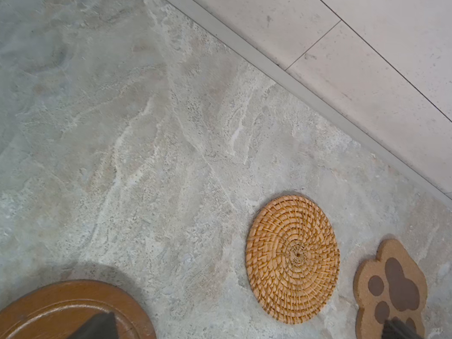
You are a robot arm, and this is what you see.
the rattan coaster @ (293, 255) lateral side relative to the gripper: Right.
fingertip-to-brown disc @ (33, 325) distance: 15.1 cm.
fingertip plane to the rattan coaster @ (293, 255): 14.3 cm.
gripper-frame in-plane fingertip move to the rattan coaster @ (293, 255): Right: 4.3 cm and down: 10.7 cm.
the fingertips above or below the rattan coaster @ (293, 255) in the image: Below.
